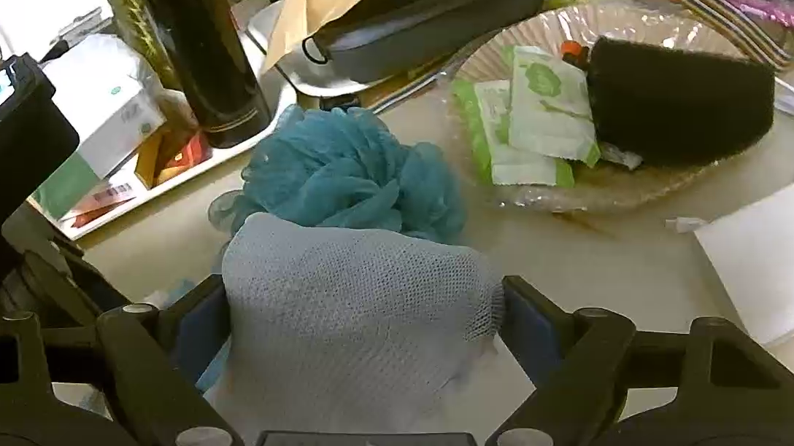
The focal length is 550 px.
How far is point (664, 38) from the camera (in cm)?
37.7
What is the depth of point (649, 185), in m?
0.292
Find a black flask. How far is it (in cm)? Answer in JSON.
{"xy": [188, 13], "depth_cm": 41.0}
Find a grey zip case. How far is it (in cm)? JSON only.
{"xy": [433, 6], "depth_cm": 42.4}
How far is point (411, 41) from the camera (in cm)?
43.5
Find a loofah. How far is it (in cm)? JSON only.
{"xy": [345, 173], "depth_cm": 25.9}
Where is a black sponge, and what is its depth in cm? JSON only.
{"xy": [681, 100], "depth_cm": 27.5}
